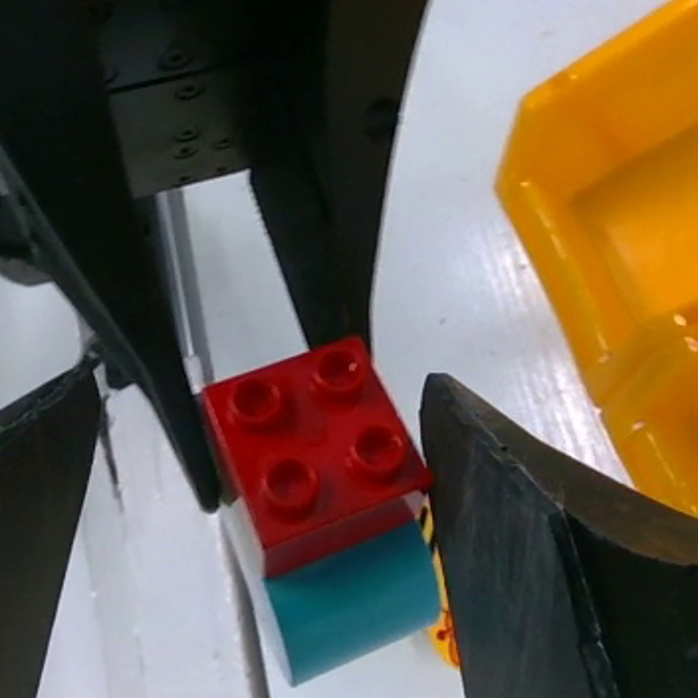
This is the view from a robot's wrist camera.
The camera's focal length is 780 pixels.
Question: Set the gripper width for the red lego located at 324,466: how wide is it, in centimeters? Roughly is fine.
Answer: Approximately 3 cm.

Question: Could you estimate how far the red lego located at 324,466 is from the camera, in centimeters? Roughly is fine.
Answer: Approximately 13 cm.

